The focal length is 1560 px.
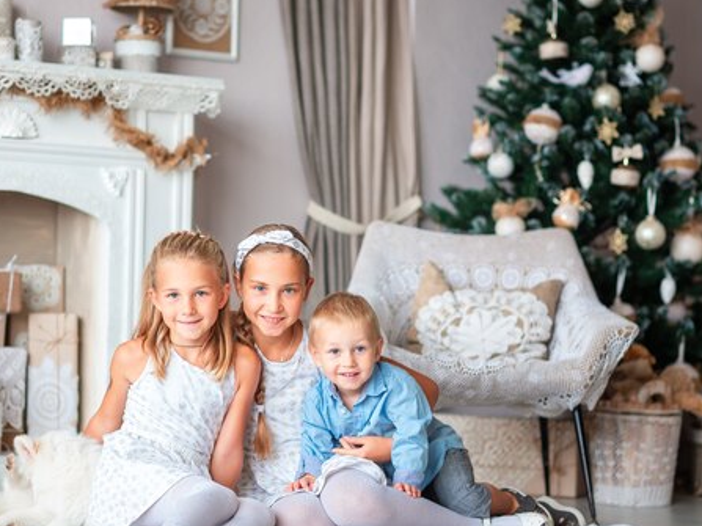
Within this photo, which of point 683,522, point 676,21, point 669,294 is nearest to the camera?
point 683,522

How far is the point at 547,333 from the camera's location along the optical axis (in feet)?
16.4

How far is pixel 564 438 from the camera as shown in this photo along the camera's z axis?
5.42 metres

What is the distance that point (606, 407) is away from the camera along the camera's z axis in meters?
5.28

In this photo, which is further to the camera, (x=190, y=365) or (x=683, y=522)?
(x=683, y=522)

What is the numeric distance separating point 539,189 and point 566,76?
1.42 ft

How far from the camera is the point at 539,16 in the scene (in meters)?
5.82

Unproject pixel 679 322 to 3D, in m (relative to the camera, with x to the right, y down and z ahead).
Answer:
(1.20, 0.22, 5.73)

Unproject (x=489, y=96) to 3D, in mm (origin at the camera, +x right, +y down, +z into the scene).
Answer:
(516, -622, 5847)

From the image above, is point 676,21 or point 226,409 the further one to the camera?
point 676,21

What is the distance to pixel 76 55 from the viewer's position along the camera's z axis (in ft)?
16.9

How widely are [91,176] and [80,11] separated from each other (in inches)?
24.1

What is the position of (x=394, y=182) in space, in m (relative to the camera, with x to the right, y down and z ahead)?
(0.17, -0.31, 6.03)

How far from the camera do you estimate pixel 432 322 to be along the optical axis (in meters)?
4.95

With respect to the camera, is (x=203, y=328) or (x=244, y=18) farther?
(x=244, y=18)

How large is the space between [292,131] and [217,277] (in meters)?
2.12

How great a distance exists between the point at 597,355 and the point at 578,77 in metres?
1.44

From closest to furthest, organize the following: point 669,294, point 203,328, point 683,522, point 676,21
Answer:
point 203,328, point 683,522, point 669,294, point 676,21

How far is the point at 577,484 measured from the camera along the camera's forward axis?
5.42 metres

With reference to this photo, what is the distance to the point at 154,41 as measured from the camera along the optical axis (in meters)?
5.30

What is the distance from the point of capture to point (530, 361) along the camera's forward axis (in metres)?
4.70

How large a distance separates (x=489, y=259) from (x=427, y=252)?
0.68 feet

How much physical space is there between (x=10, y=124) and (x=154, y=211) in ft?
1.93
